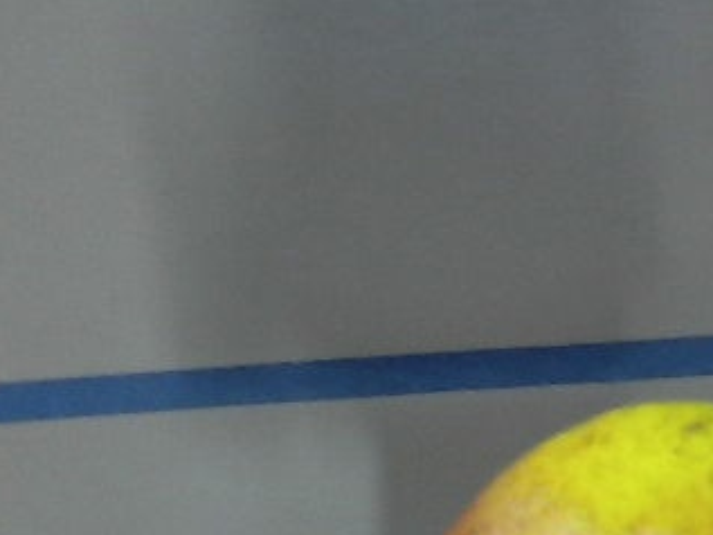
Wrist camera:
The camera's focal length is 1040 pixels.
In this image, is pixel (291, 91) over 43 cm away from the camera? No
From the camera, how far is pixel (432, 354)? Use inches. 10
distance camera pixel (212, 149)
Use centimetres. 27
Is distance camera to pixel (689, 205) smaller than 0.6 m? Yes
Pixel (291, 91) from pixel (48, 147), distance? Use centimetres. 6
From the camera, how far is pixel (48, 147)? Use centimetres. 27
